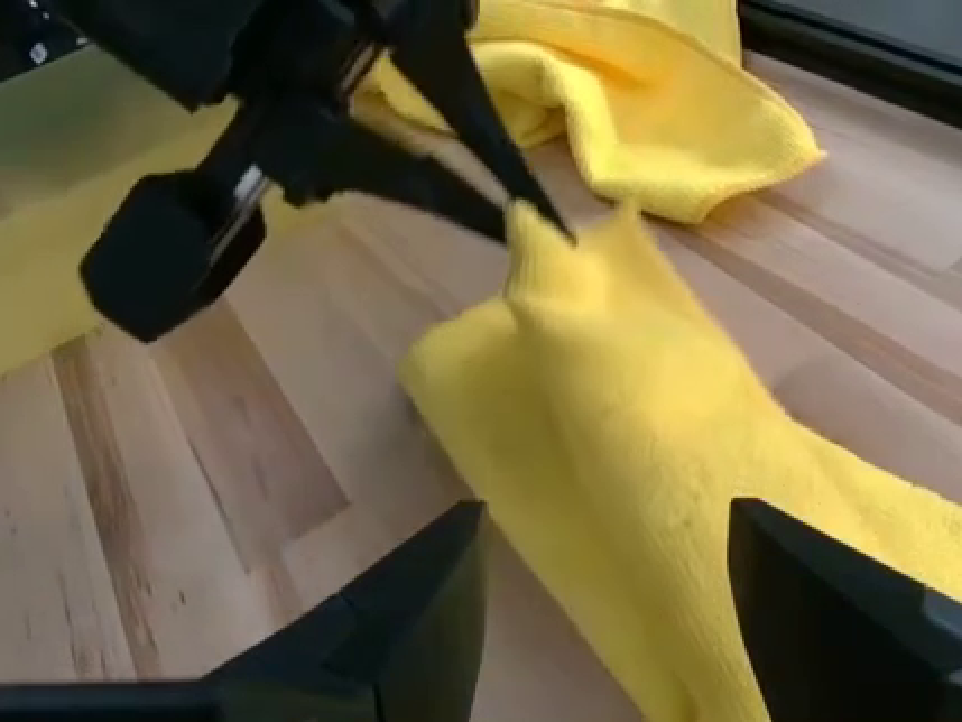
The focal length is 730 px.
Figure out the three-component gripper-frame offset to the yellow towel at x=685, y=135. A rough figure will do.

Right: 0.06 m / up: 0.05 m / forward: 0.29 m

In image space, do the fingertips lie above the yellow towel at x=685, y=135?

No

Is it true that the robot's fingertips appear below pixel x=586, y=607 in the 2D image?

No

